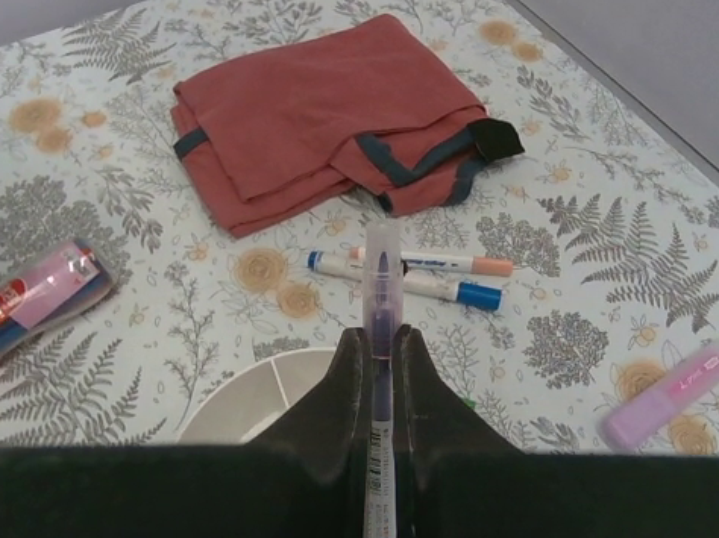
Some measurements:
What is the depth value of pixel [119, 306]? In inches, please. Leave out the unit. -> 17.5
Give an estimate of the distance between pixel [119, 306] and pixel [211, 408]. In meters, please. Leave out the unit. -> 0.176
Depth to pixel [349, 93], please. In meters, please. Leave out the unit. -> 0.510
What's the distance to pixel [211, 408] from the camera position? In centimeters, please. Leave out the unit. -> 30.5
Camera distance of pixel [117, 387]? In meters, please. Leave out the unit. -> 0.410
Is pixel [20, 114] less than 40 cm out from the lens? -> no
